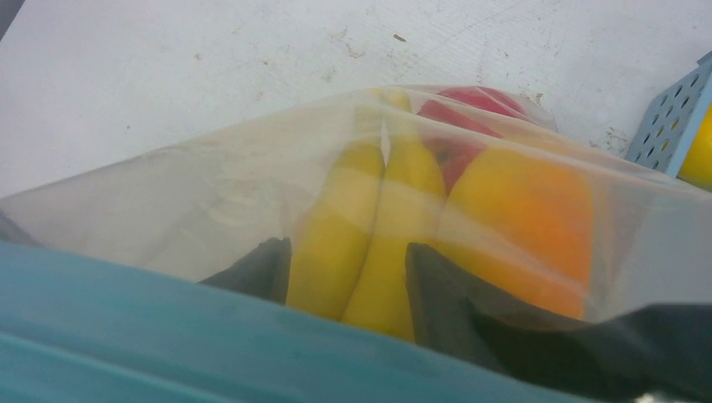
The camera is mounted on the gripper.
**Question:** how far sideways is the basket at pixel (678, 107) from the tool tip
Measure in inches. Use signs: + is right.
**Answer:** 8.1

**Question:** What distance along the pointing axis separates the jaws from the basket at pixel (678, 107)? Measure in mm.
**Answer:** 106

